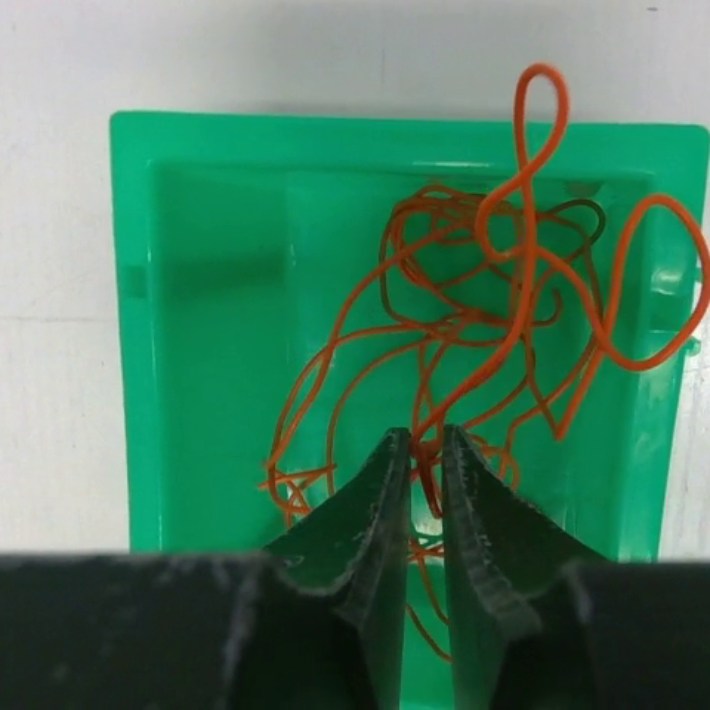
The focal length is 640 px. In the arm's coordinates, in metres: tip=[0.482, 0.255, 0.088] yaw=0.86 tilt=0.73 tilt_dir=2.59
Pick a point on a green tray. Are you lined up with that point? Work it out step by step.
Green tray: at (256, 195)
Going straight down, the gripper lands at: (454, 383)
Gap right in the picture ≈ -0.054 m
Gap up in the picture ≈ 0.059 m
Picture right, in the arm's axes = (cos(yaw), sin(yaw)) = (cos(0.86), sin(0.86)) = (0.652, 0.758)
Picture up, in the arm's axes = (-sin(yaw), cos(yaw)) = (-0.758, 0.652)
Move = gap right · picture right + gap up · picture up = -0.054 · (0.652, 0.758) + 0.059 · (-0.758, 0.652) = (-0.080, -0.002) m
New position = tip + move = (0.482, 0.255) + (-0.080, -0.002) = (0.402, 0.253) m
Length of the move = √((-0.080)² + (-0.002)²) = 0.080 m
Lined up (within 0.02 m)? 0.080 ≥ 0.02, so no
